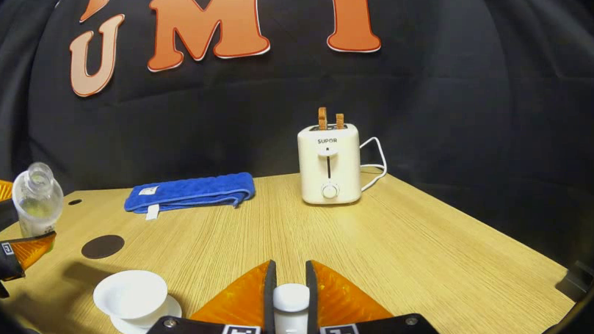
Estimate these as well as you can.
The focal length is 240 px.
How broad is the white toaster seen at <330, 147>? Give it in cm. Approximately 12.0 cm
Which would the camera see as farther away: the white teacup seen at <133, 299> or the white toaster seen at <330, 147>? The white toaster
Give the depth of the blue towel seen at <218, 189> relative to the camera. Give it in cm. Approximately 56.0 cm
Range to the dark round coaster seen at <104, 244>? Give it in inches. Approximately 12.6 in
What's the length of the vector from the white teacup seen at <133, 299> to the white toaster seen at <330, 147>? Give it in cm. Approximately 40.3 cm
